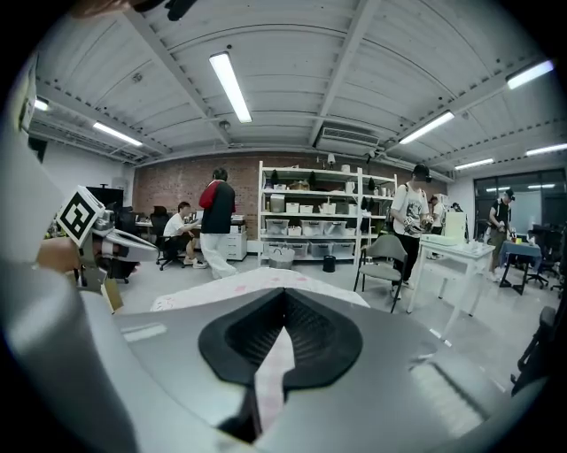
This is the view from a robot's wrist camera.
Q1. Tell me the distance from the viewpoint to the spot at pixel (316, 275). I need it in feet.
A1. I'd say 7.0 feet.

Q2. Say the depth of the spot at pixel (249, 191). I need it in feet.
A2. Roughly 9.8 feet from the viewpoint.

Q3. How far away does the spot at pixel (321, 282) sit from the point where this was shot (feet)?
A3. 1.7 feet.

